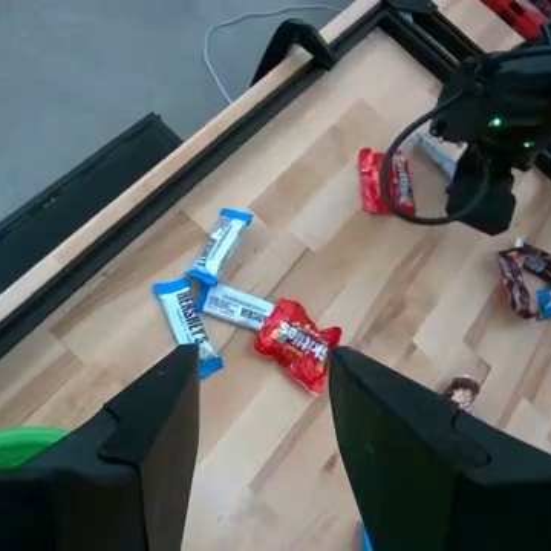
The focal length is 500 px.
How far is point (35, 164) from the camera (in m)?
1.367
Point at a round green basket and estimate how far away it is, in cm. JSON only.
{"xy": [0, 450], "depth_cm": 28.2}
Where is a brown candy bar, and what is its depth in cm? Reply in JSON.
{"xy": [508, 257], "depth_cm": 55.0}
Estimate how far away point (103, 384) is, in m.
0.428
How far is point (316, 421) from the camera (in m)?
0.462
